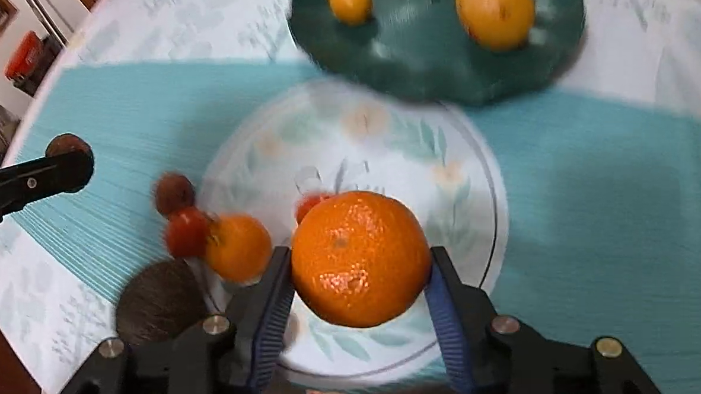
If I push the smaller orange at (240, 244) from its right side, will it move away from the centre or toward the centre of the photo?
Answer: away from the centre
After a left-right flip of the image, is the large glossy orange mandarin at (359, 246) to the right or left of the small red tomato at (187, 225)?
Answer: left
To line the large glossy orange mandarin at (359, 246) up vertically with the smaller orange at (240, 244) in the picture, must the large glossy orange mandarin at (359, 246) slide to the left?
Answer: yes
